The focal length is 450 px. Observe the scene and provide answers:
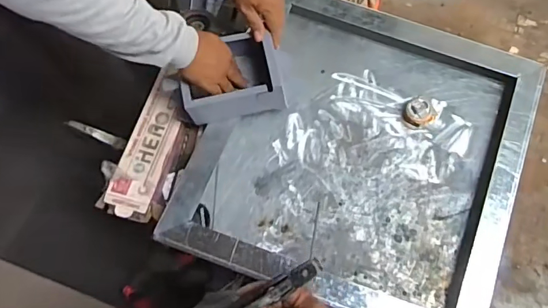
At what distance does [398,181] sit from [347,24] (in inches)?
15.03

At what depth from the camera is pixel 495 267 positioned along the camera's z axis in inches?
30.70

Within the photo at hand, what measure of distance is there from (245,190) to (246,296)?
352mm

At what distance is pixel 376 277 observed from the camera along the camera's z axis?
850 millimetres

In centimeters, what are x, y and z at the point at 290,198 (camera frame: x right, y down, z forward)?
(3.7, 8.9, 92.0)

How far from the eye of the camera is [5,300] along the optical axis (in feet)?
7.480

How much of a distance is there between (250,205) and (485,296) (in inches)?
18.45

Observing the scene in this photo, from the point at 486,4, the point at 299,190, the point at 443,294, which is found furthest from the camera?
the point at 486,4

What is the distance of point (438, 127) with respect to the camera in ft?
2.964

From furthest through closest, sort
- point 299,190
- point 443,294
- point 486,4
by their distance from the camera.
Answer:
point 486,4 → point 299,190 → point 443,294

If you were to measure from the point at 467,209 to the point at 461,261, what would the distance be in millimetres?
111

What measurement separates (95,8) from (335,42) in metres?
0.524

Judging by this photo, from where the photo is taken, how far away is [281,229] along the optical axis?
90.3 cm

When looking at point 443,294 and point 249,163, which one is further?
point 249,163

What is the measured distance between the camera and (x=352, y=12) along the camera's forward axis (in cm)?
96.5

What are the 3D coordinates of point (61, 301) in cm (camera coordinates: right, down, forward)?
(-101.3, 71.7, 240.3)

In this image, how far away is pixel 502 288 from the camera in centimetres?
80.6

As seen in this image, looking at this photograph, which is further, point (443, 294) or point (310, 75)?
point (310, 75)

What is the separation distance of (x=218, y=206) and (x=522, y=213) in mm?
618

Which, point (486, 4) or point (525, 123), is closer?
point (525, 123)

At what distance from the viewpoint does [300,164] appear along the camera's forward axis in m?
0.931

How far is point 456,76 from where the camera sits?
955 mm

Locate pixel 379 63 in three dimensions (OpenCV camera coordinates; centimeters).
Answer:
(23.7, -20.1, 97.9)
